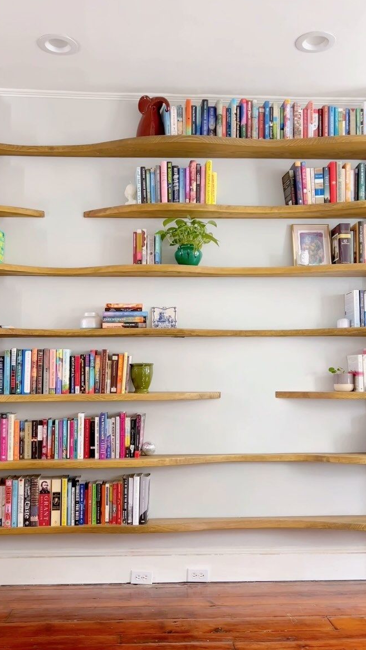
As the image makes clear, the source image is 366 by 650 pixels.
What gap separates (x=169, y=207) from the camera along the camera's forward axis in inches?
113

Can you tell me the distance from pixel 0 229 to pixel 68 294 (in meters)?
0.54

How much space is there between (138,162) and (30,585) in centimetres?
243

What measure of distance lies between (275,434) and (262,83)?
1970 mm

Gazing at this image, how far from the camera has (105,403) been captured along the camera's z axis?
9.85ft

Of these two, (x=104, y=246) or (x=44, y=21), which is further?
(x=104, y=246)

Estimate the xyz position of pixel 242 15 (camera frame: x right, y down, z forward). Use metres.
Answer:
(0.26, -1.39, 2.43)

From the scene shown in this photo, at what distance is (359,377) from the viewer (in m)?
2.86

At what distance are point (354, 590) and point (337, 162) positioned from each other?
232 cm

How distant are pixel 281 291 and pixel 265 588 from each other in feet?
5.30

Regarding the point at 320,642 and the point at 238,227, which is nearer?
the point at 320,642

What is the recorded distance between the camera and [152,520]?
2.90m

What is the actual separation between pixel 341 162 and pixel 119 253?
1.38 meters

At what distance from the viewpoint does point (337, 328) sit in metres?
2.87

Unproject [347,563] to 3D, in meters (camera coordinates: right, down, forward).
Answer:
(0.91, 1.32, 2.94)

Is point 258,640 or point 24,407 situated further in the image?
point 24,407

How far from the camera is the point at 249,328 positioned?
3.07 meters

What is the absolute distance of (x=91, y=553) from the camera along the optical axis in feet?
9.45

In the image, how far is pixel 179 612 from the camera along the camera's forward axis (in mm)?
2500

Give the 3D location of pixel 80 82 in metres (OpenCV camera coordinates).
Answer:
(-0.57, -1.35, 2.99)

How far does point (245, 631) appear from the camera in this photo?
232 centimetres
